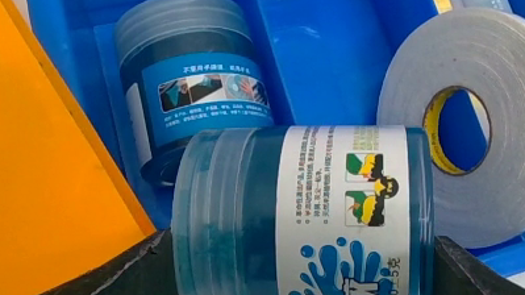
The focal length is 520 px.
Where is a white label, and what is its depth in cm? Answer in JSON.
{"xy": [342, 235], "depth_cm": 13.0}
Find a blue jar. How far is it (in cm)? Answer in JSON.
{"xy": [301, 225], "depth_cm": 13.1}
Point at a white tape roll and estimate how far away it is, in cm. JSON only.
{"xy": [486, 52], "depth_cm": 21.9}
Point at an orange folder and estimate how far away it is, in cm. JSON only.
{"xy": [21, 196], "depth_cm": 15.8}
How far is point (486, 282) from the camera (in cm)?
10.4
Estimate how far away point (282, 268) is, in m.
0.13
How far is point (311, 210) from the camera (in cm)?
13.1
